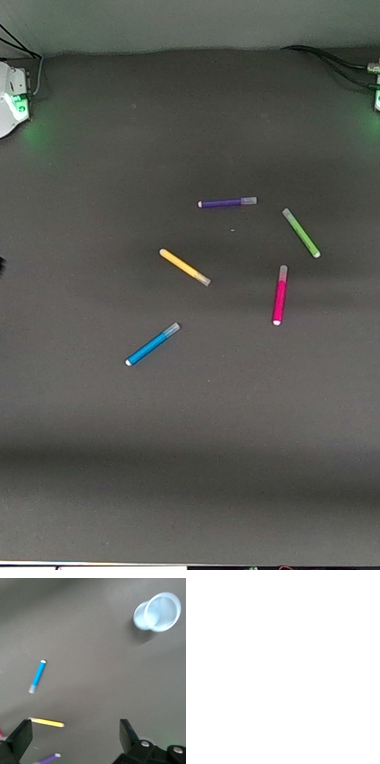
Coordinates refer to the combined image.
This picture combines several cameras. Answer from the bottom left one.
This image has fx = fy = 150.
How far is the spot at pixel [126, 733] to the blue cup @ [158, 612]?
approx. 17.8 inches
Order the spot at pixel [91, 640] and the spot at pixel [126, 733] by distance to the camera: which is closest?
the spot at pixel [126, 733]
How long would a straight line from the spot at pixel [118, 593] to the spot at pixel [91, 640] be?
approx. 6.5 inches
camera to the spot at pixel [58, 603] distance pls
approx. 18.6 inches
